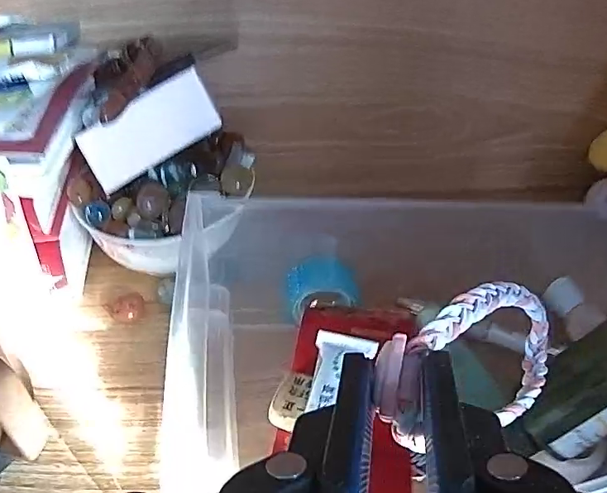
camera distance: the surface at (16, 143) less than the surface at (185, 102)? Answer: yes
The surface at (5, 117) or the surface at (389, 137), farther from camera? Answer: The surface at (389, 137), I'd say.
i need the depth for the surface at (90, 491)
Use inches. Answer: I'd say 7.7 inches.
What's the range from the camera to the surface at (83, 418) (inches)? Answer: The camera is 8.9 inches from the surface at (83, 418).
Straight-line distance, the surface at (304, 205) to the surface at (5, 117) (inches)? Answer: It's about 5.6 inches.
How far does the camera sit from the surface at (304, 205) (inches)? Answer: The surface at (304, 205) sits about 9.4 inches away.
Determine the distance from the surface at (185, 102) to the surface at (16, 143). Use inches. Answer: That's roughly 3.4 inches.
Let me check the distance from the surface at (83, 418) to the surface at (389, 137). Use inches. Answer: About 10.5 inches.
